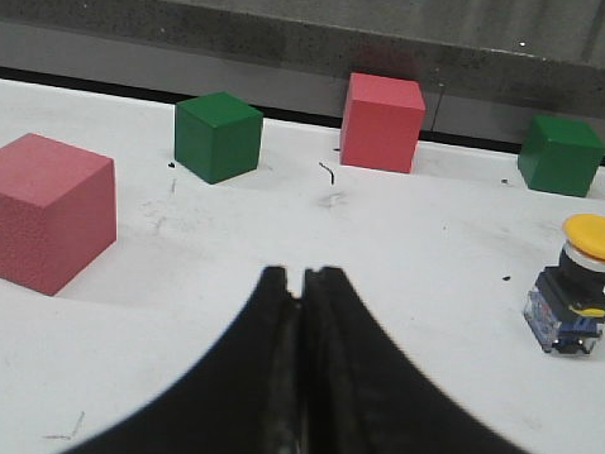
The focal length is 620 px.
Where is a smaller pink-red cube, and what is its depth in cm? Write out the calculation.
Position in the image: (384, 122)
Edge pixels: (375, 168), (389, 77)
Span in the image = √((389 - 375)² + (168 - 77)²) = 92 px
Real span ≈ 8.0 cm
Distance from the camera = focal length · real span / span in the image = 620 · 8.0 / 92 = 53.9 cm
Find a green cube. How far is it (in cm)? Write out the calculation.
Position in the image: (561, 154)
Edge pixels: (551, 193), (570, 118)
Span in the image = √((570 - 551)² + (193 - 118)²) = 77 px
Real span ≈ 6.8 cm
Distance from the camera = focal length · real span / span in the image = 620 · 6.8 / 77 = 54.8 cm
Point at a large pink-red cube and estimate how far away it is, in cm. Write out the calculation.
Position in the image: (34, 210)
Edge pixels: (9, 280), (56, 140)
Span in the image = √((56 - 9)² + (280 - 140)²) = 148 px
Real span ≈ 8.1 cm
Distance from the camera = focal length · real span / span in the image = 620 · 8.1 / 148 = 33.9 cm
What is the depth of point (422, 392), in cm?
7.6
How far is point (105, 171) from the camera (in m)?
0.353
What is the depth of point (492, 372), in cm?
33.7
